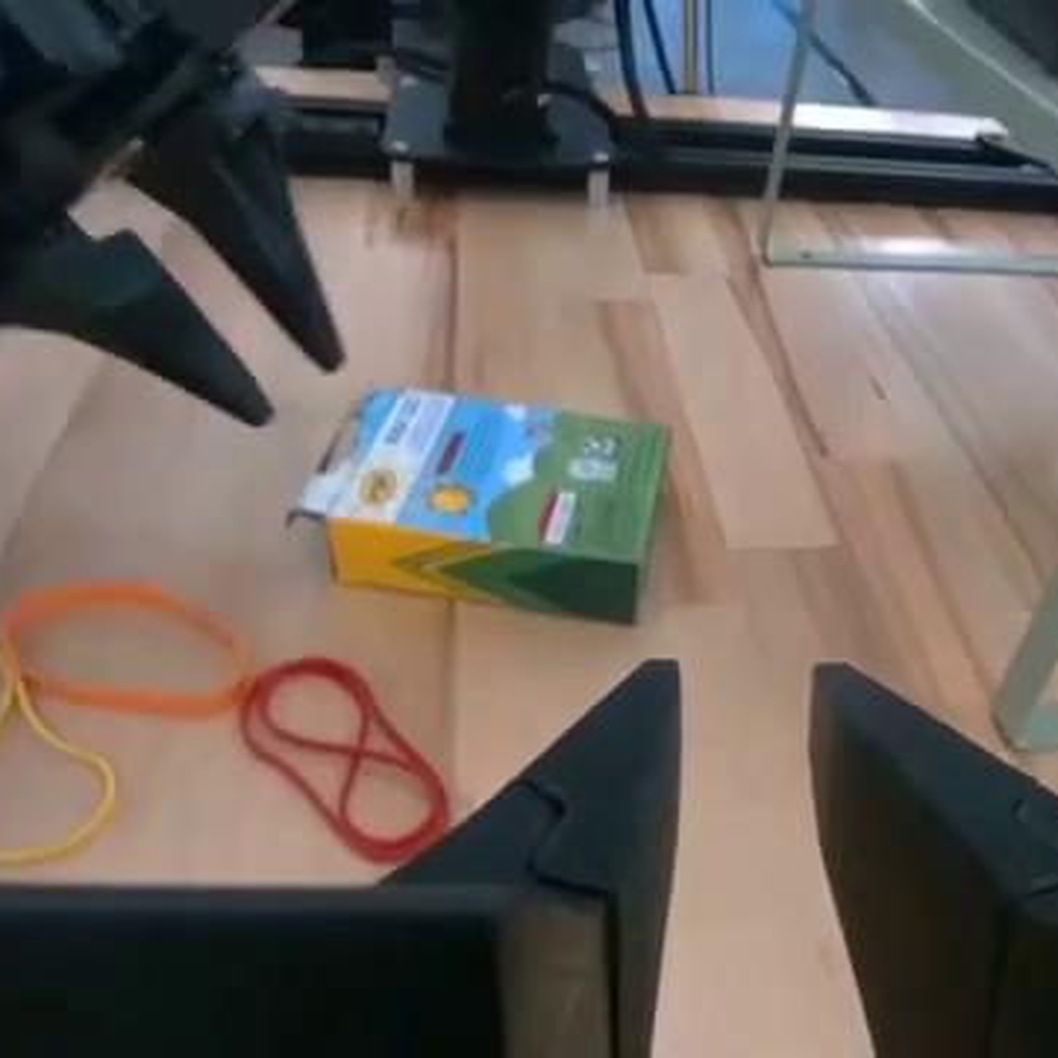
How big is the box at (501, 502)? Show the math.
Real span ≈ 10.5 cm
Endpoints: (315, 476), (649, 524)
Span in the image = sqrt((649 - 315)^2 + (524 - 476)^2) = 337 px
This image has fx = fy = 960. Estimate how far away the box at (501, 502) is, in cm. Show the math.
Distance = focal length * real span / span in the image = 960 * 10.5 / 337 = 29.9 cm
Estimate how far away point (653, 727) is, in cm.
8.5
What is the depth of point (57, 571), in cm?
29.0
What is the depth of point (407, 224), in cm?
49.2
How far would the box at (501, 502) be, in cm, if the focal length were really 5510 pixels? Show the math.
Distance = focal length * real span / span in the image = 5510 * 10.5 / 337 = 171.7 cm
